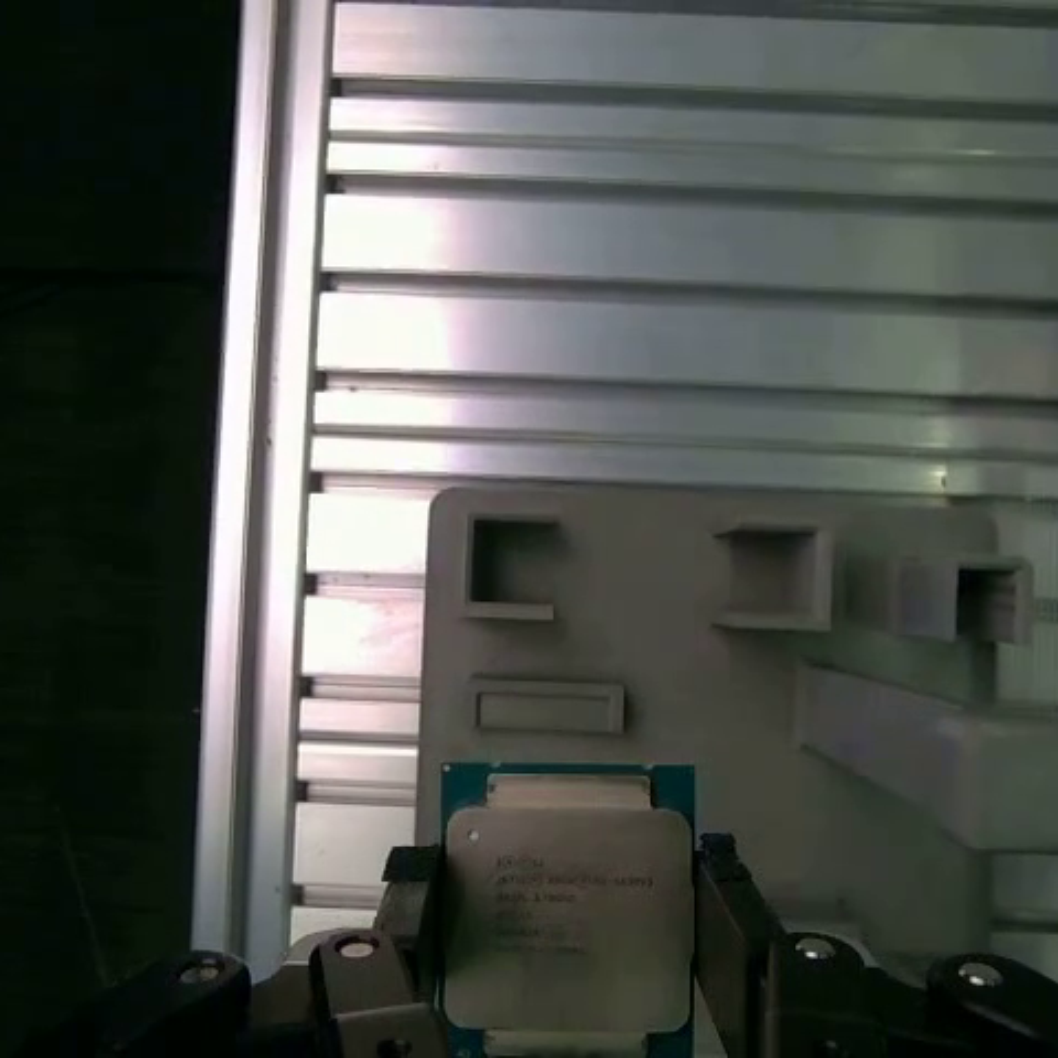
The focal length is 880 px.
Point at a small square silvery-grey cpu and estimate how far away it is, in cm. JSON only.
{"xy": [574, 898], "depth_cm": 14.9}
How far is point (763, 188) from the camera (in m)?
0.35
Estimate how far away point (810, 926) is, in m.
0.30
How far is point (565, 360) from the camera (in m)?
0.34
